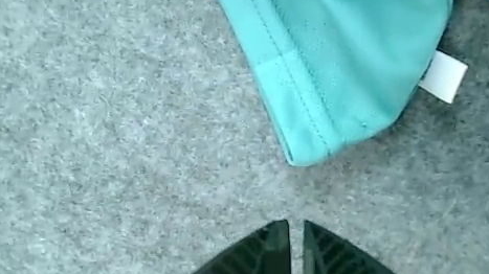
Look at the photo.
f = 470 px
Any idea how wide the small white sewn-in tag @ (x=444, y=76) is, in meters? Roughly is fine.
0.01 meters
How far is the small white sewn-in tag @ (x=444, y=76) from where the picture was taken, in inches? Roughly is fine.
6 inches
